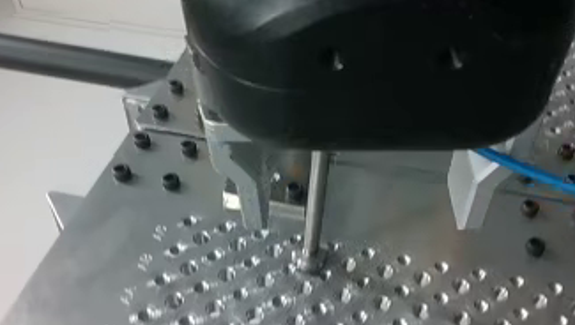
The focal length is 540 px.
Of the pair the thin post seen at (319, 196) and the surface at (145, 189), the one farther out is the surface at (145, 189).
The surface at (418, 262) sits 29cm from the camera.
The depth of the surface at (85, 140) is 140cm.
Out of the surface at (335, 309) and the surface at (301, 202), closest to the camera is the surface at (335, 309).
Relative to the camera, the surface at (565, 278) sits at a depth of 28cm.
